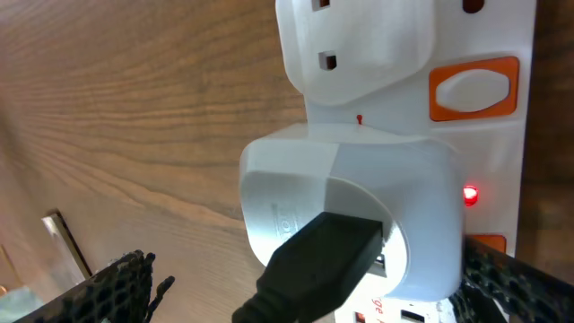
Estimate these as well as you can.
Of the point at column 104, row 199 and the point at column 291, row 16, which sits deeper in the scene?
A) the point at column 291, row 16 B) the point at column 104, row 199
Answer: B
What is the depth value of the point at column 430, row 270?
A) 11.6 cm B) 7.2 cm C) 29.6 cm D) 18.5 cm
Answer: B
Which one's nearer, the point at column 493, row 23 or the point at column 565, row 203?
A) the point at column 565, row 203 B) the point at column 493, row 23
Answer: B
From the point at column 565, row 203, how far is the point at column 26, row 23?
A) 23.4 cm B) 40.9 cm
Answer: B
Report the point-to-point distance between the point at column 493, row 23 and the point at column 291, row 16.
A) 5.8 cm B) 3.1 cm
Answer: A
